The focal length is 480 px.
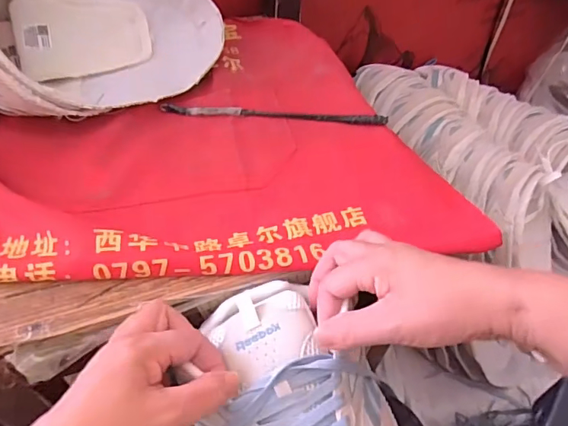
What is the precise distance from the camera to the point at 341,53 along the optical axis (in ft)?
2.423

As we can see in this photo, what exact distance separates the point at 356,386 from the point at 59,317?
22.6 centimetres

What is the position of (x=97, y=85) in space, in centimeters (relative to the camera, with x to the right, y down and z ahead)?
(-18.5, -12.6, 47.5)

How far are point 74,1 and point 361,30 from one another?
413 mm

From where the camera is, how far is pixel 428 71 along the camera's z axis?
0.780 metres

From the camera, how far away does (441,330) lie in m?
0.281

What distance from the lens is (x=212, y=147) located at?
18.42 inches

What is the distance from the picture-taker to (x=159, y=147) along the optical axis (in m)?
0.462

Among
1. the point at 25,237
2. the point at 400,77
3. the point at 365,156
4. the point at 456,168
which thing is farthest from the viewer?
the point at 400,77

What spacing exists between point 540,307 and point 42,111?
42.7 cm

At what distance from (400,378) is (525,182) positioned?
35.0cm

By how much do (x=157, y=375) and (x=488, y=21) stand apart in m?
0.808

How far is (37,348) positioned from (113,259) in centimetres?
8.2

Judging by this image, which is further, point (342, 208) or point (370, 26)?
point (370, 26)

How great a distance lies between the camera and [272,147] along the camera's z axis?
0.473m

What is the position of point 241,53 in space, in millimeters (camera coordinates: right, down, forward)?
(-50, -187, 562)

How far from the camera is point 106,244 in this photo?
37.4cm

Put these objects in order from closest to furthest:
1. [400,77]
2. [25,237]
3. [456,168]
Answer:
1. [25,237]
2. [456,168]
3. [400,77]

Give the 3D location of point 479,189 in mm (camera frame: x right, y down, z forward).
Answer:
(243, -29, 596)

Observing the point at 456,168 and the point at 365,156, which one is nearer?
the point at 365,156

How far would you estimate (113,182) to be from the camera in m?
0.424

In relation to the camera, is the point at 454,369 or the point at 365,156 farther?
the point at 454,369

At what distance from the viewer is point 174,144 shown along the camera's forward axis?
1.531 ft
